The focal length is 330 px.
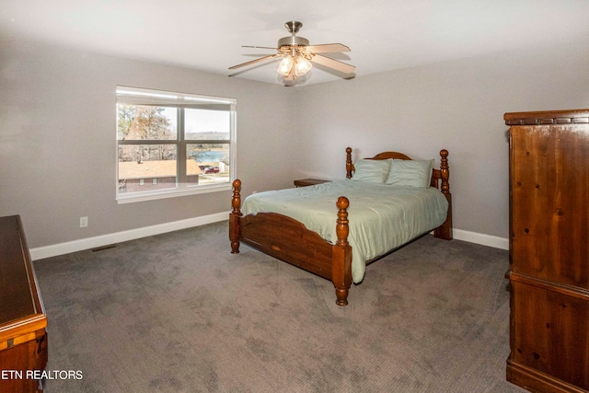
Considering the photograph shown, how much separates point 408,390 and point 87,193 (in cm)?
383

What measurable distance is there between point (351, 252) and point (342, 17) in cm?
190

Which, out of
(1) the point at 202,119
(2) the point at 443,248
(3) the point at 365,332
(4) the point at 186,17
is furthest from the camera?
(1) the point at 202,119

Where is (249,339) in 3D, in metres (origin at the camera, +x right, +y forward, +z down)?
(-0.29, 2.11, 0.92)

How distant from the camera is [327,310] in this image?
247 cm

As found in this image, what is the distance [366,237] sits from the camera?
9.00ft

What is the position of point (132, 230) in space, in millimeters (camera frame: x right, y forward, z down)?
(-2094, 4223, 439)

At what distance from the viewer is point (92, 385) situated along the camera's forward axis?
1.70 meters

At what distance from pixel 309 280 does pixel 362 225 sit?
0.74 metres

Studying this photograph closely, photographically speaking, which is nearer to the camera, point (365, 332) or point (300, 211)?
point (365, 332)

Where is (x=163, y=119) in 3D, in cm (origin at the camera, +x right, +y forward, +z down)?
(-179, 446, -105)

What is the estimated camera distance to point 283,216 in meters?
3.12

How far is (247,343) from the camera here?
2.06 metres

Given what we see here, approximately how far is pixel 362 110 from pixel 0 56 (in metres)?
4.33

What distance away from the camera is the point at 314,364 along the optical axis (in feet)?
6.14

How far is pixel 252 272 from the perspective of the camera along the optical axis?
125 inches

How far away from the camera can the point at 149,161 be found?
4.41m

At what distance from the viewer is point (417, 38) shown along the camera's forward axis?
3195 millimetres

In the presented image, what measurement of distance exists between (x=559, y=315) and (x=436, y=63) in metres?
3.53

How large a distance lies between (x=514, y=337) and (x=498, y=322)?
66 centimetres

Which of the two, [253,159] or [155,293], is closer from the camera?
[155,293]

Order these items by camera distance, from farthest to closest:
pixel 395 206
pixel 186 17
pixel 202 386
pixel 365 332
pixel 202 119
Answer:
1. pixel 202 119
2. pixel 395 206
3. pixel 186 17
4. pixel 365 332
5. pixel 202 386
